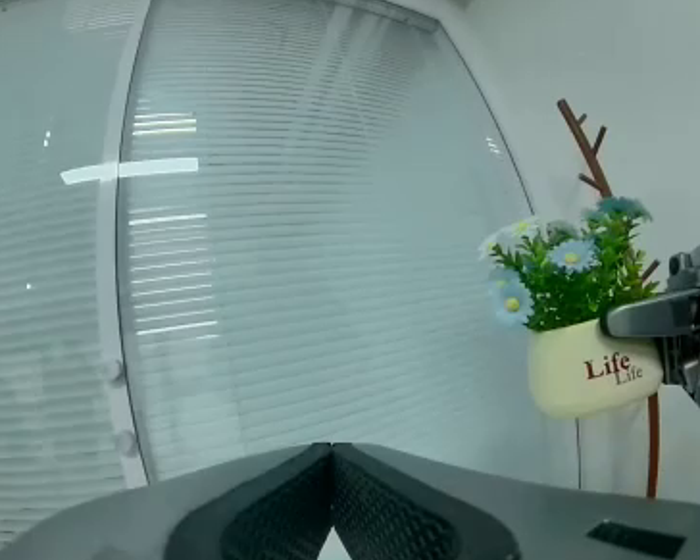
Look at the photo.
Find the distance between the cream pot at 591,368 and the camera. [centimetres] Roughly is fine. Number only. 21
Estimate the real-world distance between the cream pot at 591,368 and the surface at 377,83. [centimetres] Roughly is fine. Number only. 77
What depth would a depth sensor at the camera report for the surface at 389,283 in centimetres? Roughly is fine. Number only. 54
